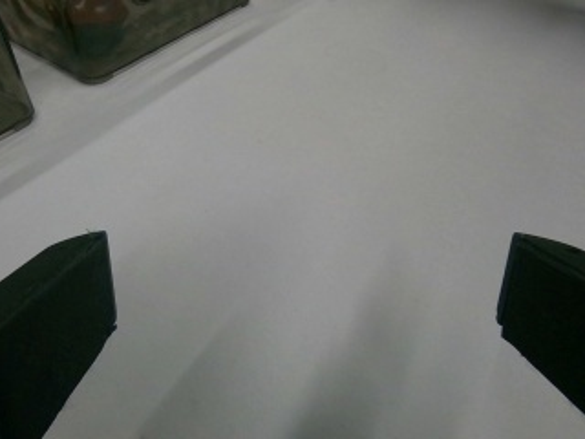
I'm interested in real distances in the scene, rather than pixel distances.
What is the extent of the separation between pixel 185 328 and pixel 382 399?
7.0cm

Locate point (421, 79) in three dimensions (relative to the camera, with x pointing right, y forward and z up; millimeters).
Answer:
(83, 261, 90)

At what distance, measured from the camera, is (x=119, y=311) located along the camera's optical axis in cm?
13.3

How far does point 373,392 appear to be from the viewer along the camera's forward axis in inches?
5.18

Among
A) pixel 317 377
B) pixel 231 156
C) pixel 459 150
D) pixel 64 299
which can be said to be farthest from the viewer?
pixel 459 150

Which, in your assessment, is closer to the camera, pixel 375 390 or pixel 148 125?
pixel 375 390

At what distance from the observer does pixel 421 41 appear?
0.967 feet

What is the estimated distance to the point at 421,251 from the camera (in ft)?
0.564

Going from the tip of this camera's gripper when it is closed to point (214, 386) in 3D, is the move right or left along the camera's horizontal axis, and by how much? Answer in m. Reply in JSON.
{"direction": "left", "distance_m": 0.028}

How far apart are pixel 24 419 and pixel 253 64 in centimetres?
22.3

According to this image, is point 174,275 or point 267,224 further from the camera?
point 267,224

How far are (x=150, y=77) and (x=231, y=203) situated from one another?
10.1cm

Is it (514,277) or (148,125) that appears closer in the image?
(514,277)

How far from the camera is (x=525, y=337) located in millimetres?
81

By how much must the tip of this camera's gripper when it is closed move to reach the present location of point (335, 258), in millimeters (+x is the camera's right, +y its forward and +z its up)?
(14, 48, -8)

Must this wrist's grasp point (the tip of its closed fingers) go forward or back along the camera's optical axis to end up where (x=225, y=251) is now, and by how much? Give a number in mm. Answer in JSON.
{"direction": "forward", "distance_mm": 42}

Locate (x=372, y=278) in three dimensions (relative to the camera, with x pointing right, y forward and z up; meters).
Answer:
(0.031, 0.159, -0.024)

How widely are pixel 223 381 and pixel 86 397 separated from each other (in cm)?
4.1

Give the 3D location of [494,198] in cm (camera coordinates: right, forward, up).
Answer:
(9.9, 20.0, 1.0)

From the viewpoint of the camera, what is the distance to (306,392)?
0.128 metres

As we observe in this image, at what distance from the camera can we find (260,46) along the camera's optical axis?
0.255 metres

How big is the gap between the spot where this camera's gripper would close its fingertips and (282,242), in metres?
0.049

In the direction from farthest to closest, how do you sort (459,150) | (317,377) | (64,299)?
(459,150), (317,377), (64,299)

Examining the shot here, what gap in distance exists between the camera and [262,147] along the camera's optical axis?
0.197 meters

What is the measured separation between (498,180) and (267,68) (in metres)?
0.144

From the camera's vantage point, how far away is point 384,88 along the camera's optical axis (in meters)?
0.247

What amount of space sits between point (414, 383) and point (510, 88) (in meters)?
0.221
